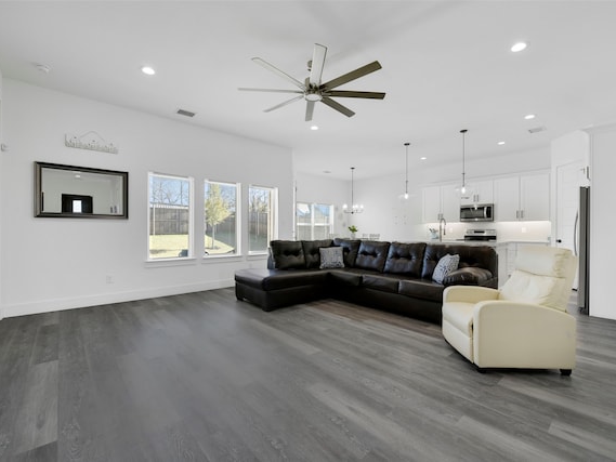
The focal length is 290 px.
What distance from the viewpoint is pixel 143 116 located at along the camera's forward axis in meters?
4.76

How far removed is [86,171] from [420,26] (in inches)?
185

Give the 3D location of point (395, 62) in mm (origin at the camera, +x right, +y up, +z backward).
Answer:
(995, 1919, -3301)

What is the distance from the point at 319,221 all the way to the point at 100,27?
8073 millimetres

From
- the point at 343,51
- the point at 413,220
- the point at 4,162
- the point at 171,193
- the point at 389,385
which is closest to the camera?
the point at 389,385

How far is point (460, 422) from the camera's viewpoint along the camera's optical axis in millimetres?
1742

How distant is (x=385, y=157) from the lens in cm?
761

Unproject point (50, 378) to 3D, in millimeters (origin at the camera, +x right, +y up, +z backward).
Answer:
(-1996, -1140, -2230)

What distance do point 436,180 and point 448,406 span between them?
7.70 m

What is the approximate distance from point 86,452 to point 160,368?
0.91 m

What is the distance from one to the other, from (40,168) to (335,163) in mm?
6341

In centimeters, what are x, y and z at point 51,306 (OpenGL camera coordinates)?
(-353, -104, -396)

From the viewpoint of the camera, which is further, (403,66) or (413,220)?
(413,220)

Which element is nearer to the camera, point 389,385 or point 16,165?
point 389,385

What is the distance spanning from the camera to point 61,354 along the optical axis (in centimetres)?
265

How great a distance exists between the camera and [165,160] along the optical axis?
197 inches

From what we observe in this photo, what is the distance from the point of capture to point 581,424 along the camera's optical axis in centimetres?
173

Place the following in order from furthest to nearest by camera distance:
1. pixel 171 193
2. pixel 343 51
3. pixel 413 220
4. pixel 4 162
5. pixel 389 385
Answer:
pixel 413 220, pixel 171 193, pixel 4 162, pixel 343 51, pixel 389 385

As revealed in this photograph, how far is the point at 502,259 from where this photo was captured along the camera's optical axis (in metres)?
5.96

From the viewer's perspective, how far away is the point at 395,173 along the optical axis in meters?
9.58

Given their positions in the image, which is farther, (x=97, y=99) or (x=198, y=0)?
(x=97, y=99)

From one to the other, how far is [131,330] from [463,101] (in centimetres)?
536

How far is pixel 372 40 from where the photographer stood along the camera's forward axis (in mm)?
2929
